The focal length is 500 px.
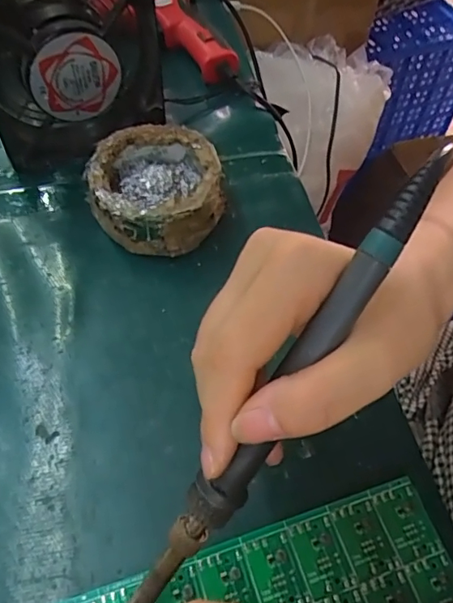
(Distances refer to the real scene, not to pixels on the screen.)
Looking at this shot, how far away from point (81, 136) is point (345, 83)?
0.488 m

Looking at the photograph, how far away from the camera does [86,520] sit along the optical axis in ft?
0.783

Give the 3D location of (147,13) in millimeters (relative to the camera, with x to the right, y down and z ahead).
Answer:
(-51, -186, 320)

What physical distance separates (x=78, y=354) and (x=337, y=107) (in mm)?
590

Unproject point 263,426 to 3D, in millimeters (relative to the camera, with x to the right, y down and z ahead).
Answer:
(12, 40, 162)

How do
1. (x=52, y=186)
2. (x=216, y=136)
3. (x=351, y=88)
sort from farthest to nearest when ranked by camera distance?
1. (x=351, y=88)
2. (x=216, y=136)
3. (x=52, y=186)

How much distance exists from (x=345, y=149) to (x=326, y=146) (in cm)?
3.7

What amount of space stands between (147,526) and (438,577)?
0.130 m

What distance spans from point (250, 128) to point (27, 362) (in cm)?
25.0

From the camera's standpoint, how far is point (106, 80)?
341mm

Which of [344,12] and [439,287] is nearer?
[439,287]

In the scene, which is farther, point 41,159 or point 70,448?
point 41,159

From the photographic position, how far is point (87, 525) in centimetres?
23.7

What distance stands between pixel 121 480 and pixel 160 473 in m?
0.019

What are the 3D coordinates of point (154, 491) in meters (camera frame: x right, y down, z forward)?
(-0.035, 0.093, 0.247)

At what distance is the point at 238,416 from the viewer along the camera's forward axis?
0.535ft

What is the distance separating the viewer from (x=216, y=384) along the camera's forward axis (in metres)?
0.166

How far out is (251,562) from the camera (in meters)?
0.221

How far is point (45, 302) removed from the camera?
30.4 cm

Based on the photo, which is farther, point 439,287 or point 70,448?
point 70,448

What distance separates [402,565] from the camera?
222mm

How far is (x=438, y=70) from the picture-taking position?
110.0 centimetres

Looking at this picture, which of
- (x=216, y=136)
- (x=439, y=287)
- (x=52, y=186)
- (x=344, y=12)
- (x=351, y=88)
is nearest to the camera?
(x=439, y=287)
